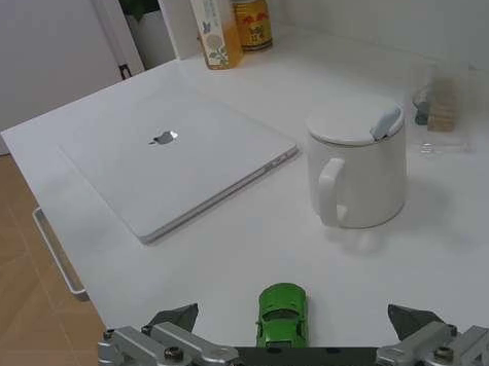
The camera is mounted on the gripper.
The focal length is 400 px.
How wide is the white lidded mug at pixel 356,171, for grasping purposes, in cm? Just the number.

8.7

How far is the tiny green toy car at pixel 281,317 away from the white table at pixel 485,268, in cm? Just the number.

17.2

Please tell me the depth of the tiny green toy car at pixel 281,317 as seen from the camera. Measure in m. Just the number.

0.299

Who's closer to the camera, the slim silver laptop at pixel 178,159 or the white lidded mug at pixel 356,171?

white lidded mug

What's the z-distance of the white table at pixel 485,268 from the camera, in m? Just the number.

0.327

